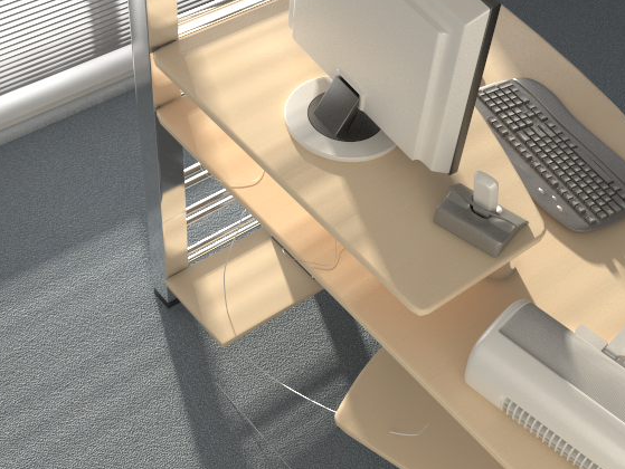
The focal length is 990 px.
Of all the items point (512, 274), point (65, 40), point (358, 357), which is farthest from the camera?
point (65, 40)

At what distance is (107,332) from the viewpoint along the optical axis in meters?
2.71

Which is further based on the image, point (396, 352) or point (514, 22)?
point (514, 22)

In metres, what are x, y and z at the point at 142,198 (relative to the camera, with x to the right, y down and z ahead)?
(-0.51, -0.11, 3.04)

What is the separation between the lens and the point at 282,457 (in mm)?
2486

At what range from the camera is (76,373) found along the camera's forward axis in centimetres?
261

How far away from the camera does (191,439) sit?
250 cm

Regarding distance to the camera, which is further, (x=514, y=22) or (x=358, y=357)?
(x=358, y=357)

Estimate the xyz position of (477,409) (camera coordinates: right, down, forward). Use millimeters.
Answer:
(299, 316, 1763)

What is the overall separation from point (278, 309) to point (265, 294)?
0.06 m

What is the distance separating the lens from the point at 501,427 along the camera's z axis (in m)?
1.74

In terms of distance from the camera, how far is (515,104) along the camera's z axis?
230 cm

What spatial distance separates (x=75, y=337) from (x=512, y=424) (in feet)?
4.50

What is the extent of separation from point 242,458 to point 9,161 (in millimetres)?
1250

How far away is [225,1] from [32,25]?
1.08 m

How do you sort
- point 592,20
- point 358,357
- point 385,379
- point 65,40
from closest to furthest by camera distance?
point 385,379, point 358,357, point 65,40, point 592,20

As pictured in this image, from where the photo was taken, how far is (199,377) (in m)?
2.63

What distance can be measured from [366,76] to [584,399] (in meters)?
0.72

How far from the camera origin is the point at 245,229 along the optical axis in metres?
2.83

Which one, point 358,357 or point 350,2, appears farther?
point 358,357

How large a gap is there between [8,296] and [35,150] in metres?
0.57

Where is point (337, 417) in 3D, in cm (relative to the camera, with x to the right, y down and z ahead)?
(6, 42, 225)

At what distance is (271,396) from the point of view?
8.54ft
